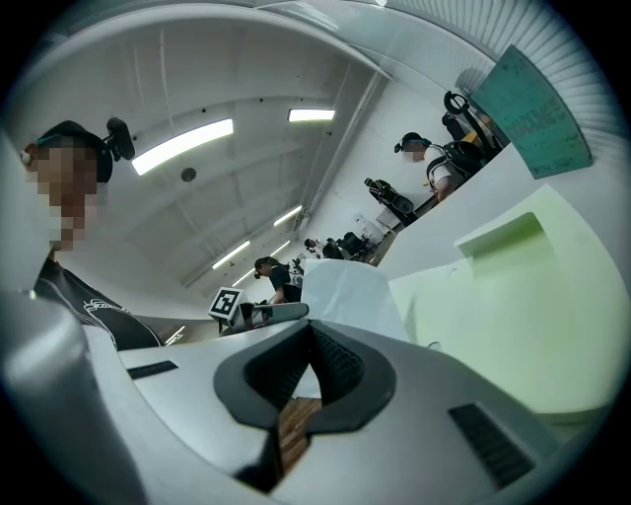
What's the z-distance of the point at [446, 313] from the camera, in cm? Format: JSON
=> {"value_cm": 22.5}
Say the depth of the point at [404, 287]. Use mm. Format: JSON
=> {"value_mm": 430}
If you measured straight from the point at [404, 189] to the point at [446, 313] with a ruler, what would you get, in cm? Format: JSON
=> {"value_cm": 418.1}
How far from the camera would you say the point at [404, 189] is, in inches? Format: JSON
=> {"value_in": 134.9}
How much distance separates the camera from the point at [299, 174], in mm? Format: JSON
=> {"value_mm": 4819}
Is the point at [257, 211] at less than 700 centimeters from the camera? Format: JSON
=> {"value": true}
